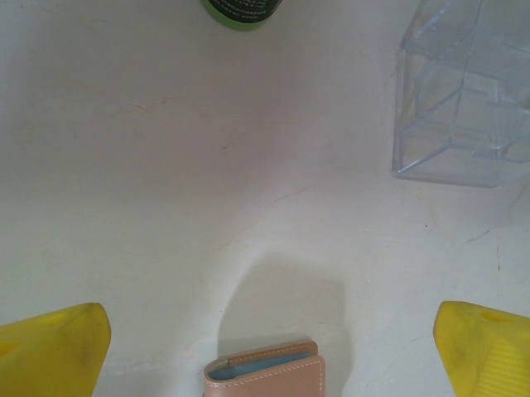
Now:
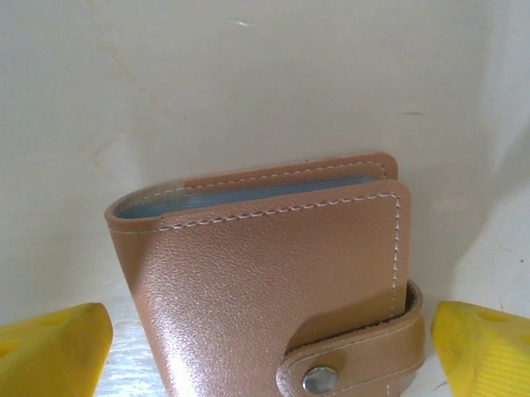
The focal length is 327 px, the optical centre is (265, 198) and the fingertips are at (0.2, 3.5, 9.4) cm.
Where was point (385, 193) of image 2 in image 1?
[316, 361]
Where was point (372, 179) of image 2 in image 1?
[309, 353]
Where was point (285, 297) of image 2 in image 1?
out of view
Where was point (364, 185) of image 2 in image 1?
[308, 358]
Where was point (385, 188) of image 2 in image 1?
[315, 358]
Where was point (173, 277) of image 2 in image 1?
out of view
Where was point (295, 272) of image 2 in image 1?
out of view
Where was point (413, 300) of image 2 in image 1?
out of view
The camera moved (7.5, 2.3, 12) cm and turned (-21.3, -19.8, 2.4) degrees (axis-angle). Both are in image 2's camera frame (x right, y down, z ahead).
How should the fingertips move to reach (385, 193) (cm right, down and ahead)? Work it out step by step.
In image 1: (316, 361)
Lens distortion: small
Without the rotation = (316, 361) rotated by (21.3, 19.8, -2.4) degrees = (436, 232)
Disparity in x = 436 − 385 = 51 px
Pixels from centre = 436 − 265 = 171 px
Depth = (focal length × move right − pixels from centre × move ahead) / disparity = (327 × 7.5 − 171 × 12) / 51 = (2452.5 − 2052) / 51 = 400.5 / 51 = 7.9 cm
Right of the camera = (x − centre x) × depth / focal length = (385 − 265) × 7.9 / 327 = 2.9 cm
Down from the camera = (y − centre y) × depth / focal length = (193 − 198) × 7.9 / 327 = -0.1 cm
From the fingertips = (right, down, depth) − fingertips = (2.9, -0.1, 7.9) − (0.2, 3.5, 9.4) = (2.7, -3.6, -1.5) cm
Would the fingertips close on that exact spot? no
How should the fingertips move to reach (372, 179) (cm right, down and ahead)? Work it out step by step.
In image 1: (309, 353)
Lens distortion: small
Without the rotation = (309, 353) rotated by (21.3, 19.8, -2.4) degrees = (429, 225)
Disparity in x = 429 − 372 = 57 px
Pixels from centre = 429 − 265 = 164 px
Depth = (focal length × move right − pixels from centre × move ahead) / disparity = (327 × 7.5 − 164 × 12) / 57 = (2452.5 − 1968) / 57 = 484.5 / 57 = 8.5 cm
Right of the camera = (x − centre x) × depth / focal length = (372 − 265) × 8.5 / 327 = 2.8 cm
Down from the camera = (y − centre y) × depth / focal length = (179 − 198) × 8.5 / 327 = -0.5 cm
From the fingertips = (right, down, depth) − fingertips = (2.8, -0.5, 8.5) − (0.2, 3.5, 9.4) = (2.6, -4.0, -0.9) cm
Would the fingertips close on that exact spot? no
